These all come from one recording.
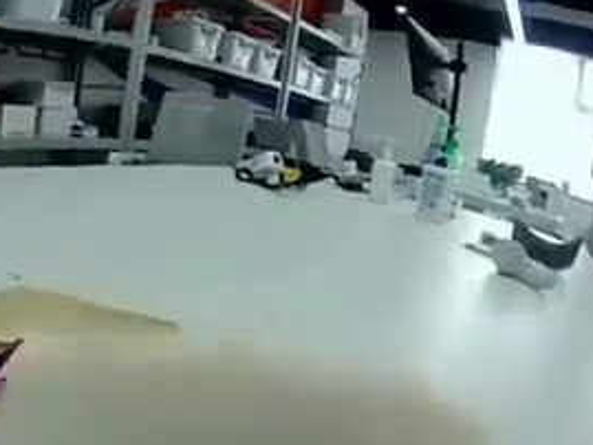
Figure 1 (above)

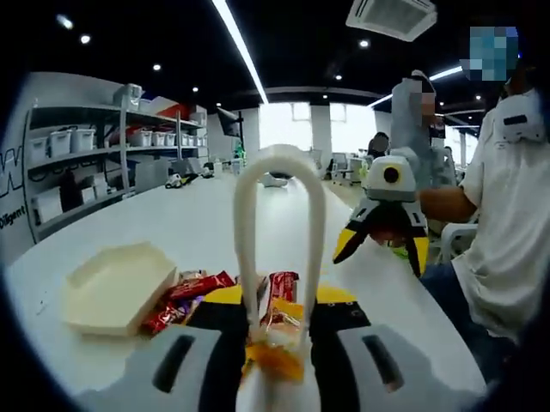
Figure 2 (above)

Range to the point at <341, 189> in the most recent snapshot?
Estimated at 14.1ft.
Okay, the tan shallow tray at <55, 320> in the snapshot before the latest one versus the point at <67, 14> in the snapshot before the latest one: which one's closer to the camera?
The tan shallow tray at <55, 320> in the snapshot before the latest one is nearer.
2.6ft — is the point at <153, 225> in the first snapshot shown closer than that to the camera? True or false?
true
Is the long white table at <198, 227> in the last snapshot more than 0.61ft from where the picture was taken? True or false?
true
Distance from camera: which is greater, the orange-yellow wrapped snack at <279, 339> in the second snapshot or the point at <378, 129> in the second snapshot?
The farther one is the point at <378, 129> in the second snapshot.
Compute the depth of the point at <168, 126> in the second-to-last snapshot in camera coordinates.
About 7.0ft.
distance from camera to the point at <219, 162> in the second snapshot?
It's 4.2ft away.
